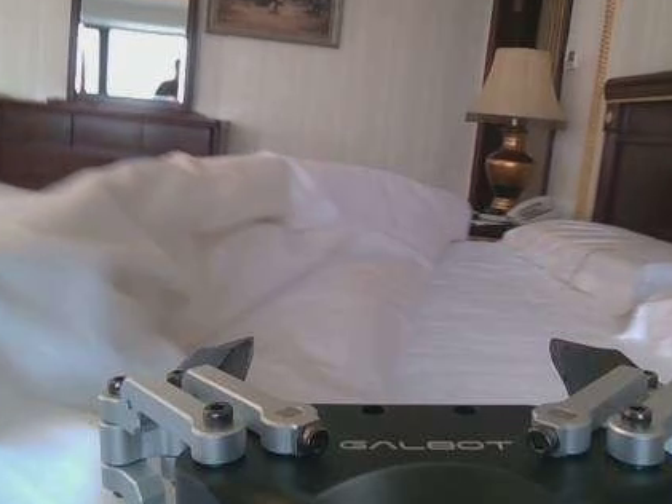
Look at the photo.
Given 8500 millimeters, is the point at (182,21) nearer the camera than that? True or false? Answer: true
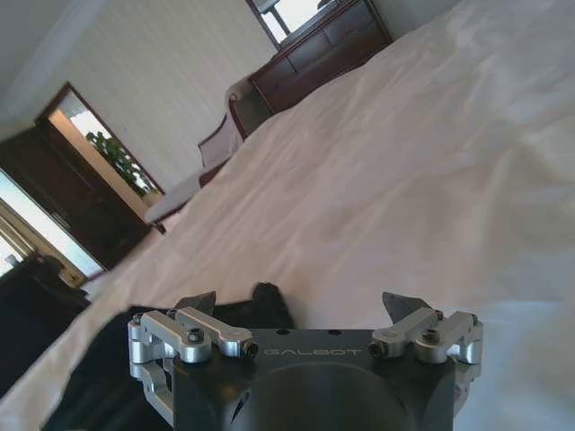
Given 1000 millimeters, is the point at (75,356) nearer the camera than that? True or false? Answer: true
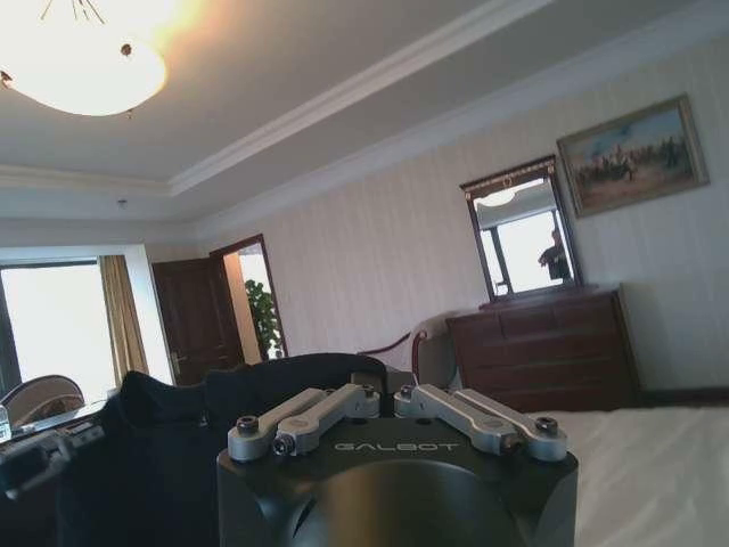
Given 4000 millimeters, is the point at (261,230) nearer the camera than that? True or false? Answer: false
